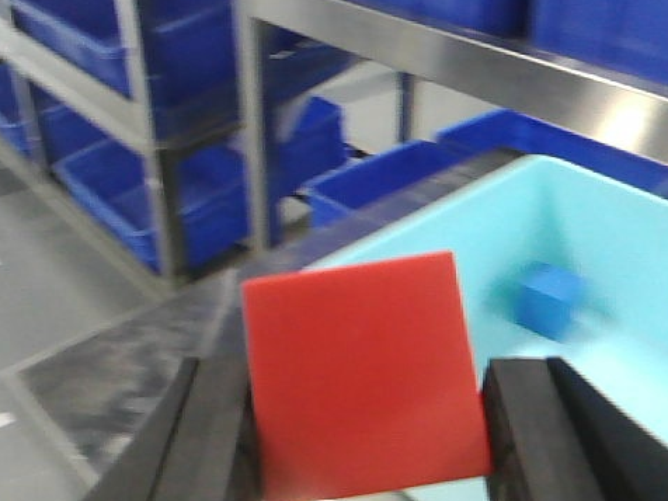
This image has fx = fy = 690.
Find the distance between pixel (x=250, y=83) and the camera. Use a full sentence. The picture puts pixel (x=250, y=83) at a depth of 1035mm.
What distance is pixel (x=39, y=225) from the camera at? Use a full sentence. Relative to the camera, pixel (x=39, y=225) sits at a depth of 2020mm.
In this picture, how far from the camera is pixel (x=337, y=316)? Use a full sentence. Seen from the camera, pixel (x=337, y=316) lies at a depth of 109mm.
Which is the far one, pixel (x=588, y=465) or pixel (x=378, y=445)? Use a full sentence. Comparing how far pixel (x=588, y=465) and pixel (x=378, y=445) are from the camera, the farther is pixel (x=378, y=445).
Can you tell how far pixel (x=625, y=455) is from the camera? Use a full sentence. The z-distance from the camera to pixel (x=625, y=455) is 82mm.
